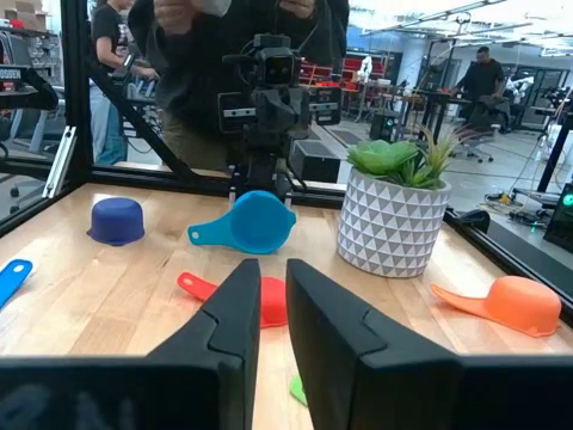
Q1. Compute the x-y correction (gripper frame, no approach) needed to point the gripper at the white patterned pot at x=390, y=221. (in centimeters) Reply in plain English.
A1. The sideways and vertical offset from the gripper's axis to the white patterned pot at x=390, y=221 is 17.6 centimeters right and 12.4 centimeters down.

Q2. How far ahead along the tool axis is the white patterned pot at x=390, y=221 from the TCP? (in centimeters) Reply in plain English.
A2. The along-axis distance from the fingertips to the white patterned pot at x=390, y=221 works out to 35.9 centimeters.

